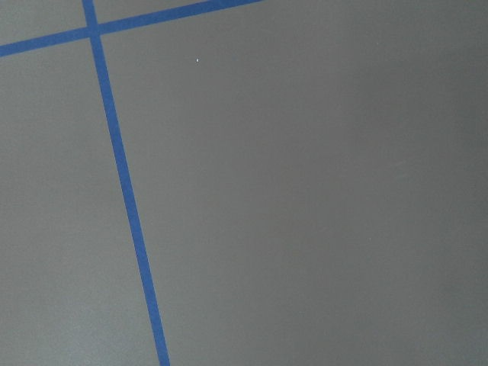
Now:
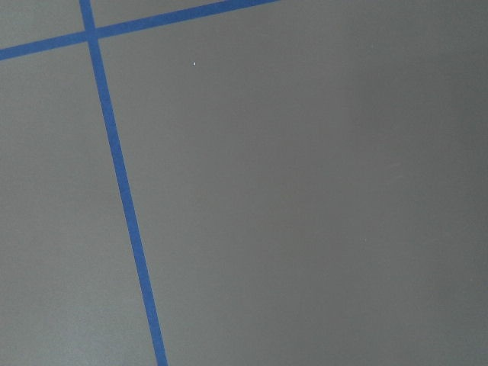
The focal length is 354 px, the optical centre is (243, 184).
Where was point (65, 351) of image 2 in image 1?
[67, 350]
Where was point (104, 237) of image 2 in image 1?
[106, 235]
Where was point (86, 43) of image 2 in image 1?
[88, 39]
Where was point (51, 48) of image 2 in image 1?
[53, 44]
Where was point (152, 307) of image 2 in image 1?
[155, 306]
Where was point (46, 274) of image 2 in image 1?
[48, 273]
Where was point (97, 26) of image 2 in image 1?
[99, 22]
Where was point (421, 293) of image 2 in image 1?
[426, 292]
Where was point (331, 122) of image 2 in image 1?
[336, 119]
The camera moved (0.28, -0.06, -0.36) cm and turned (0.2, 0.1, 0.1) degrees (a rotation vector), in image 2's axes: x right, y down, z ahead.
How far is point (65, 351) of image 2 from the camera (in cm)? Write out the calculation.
Same point in image 1: (67, 350)
Lens distortion: small
Corrected for the turn = (67, 350) rotated by (-0.2, -0.1, -0.1) degrees = (66, 352)
Shift in x = 66 - 65 = 1 px, too small to triangulate
Depth by eye ~ 35.6 cm
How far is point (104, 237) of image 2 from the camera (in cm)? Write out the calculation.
Same point in image 1: (106, 235)
Lens distortion: small
Corrected for the turn = (106, 235) rotated by (-0.2, -0.1, -0.1) degrees = (105, 237)
Shift in x = 105 - 104 = 1 px, too small to triangulate
Depth by eye ~ 34.7 cm
